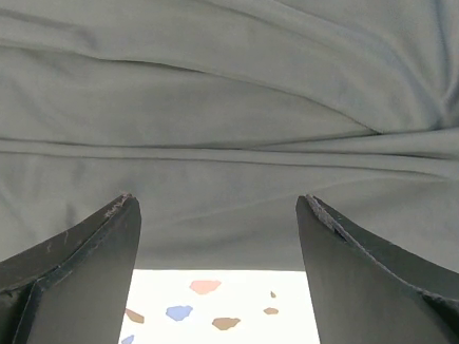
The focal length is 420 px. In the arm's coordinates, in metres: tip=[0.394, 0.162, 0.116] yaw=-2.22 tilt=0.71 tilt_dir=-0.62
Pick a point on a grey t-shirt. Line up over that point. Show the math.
Grey t-shirt: pixel (81, 50)
Where the gripper would land: (222, 156)
Offset right in the picture ≈ -0.077 m
Offset up in the picture ≈ 0.061 m
Picture right, in the arm's axes = (cos(yaw), sin(yaw)) = (cos(-2.22), sin(-2.22)) = (-0.605, -0.797)
Picture up, in the arm's axes = (-sin(yaw), cos(yaw)) = (0.797, -0.605)
Move = offset right · picture right + offset up · picture up = -0.077 · (-0.605, -0.797) + 0.061 · (0.797, -0.605) = (0.095, 0.024) m
Goal = tip + move = (0.394, 0.162) + (0.095, 0.024) = (0.489, 0.186) m
Length of the move = √(0.095² + 0.024²) = 0.098 m
Lined up to begin with (within 0.02 m)? 0.098 ≥ 0.02, so no
